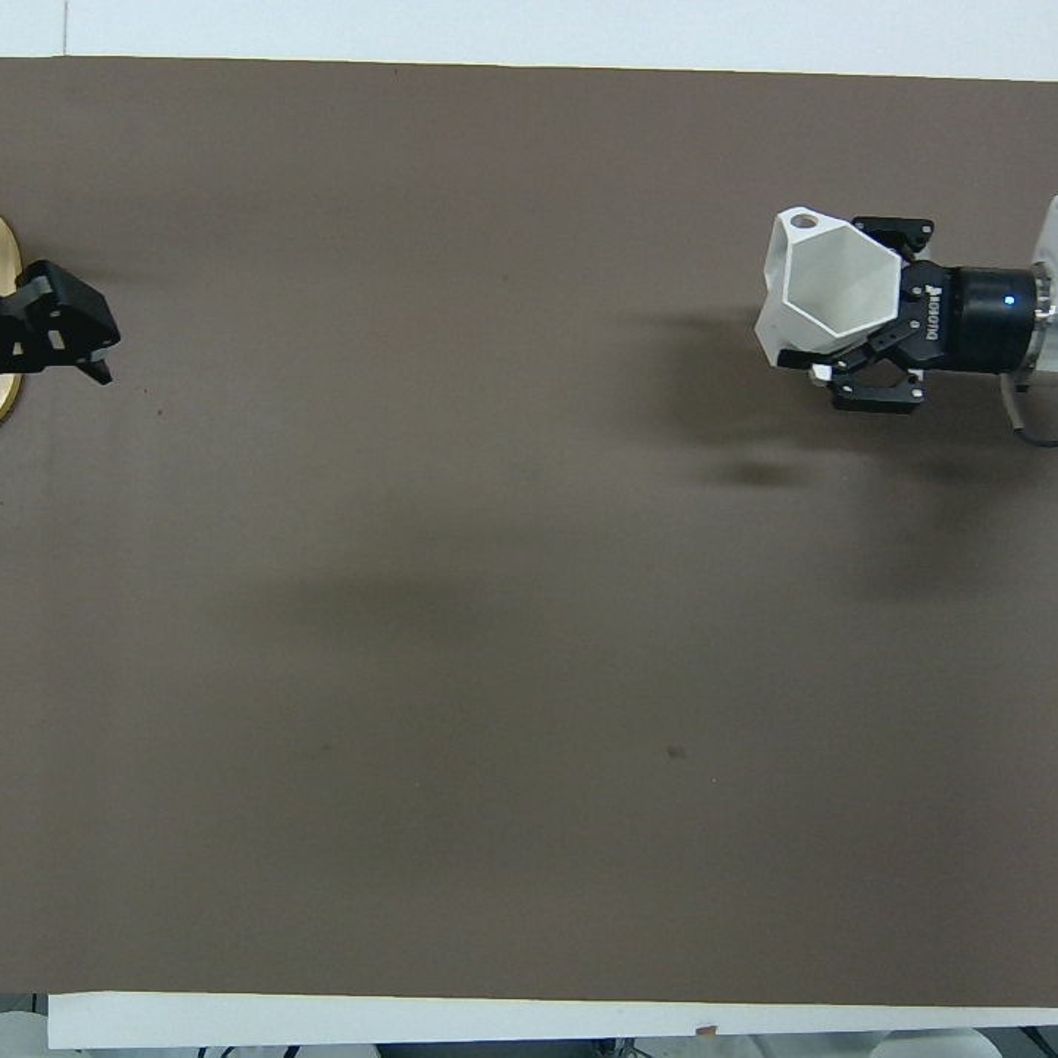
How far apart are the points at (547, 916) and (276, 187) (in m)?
0.664
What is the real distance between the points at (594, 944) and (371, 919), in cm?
18.4
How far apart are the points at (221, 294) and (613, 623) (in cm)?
44.5
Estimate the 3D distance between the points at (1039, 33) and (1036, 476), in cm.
39.9
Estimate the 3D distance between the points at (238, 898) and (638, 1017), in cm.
34.2
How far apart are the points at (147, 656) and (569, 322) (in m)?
0.460
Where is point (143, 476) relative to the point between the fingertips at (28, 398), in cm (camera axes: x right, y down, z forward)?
-3.0, 3.1, 27.3
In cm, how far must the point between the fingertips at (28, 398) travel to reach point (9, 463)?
30.6
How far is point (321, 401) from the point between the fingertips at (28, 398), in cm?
30.7
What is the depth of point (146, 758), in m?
0.839
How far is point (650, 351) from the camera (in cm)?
86.8
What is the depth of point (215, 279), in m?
0.875
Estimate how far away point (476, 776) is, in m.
0.839
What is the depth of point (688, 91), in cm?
88.3
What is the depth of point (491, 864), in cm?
82.8
